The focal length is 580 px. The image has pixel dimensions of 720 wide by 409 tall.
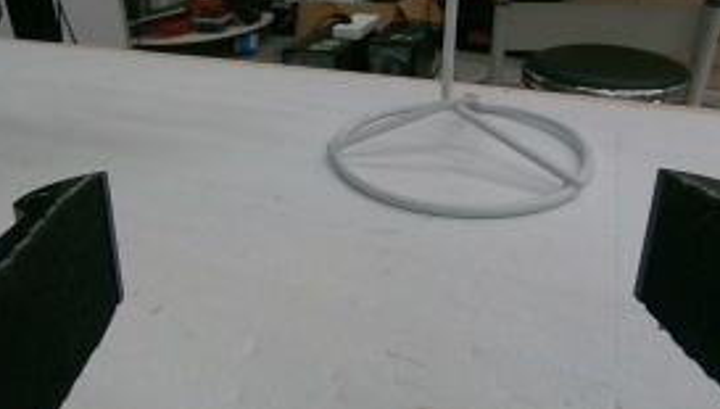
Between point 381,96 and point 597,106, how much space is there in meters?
0.14

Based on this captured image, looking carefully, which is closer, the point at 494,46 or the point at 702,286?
the point at 702,286

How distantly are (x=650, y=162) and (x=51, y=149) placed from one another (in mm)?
333

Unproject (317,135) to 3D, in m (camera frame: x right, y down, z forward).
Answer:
(-0.025, -0.041, 0.339)

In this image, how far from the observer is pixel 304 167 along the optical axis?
30.2cm

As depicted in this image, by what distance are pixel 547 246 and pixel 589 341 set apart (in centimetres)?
5.4

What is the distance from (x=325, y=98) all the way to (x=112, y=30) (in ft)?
6.31

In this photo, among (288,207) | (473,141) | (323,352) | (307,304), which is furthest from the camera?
(473,141)

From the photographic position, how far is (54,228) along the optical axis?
0.07m

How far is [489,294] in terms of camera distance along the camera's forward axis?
212 millimetres

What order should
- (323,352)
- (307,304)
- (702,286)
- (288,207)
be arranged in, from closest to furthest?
(702,286)
(323,352)
(307,304)
(288,207)

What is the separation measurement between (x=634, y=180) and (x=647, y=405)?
5.71 inches

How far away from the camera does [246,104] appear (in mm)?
390

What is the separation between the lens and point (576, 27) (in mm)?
1736

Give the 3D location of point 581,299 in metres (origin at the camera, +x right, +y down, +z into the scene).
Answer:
(0.077, 0.033, 0.209)

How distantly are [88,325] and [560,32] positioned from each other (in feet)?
6.11

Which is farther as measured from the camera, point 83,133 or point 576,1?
point 576,1

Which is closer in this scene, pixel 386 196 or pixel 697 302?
pixel 697 302

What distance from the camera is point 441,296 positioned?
0.21 meters

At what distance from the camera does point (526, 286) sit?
0.708ft

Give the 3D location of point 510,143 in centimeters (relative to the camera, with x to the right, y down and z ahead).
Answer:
(7.9, -3.3, 31.1)

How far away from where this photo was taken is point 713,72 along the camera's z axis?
224.5 cm

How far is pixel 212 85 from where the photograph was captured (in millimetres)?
427
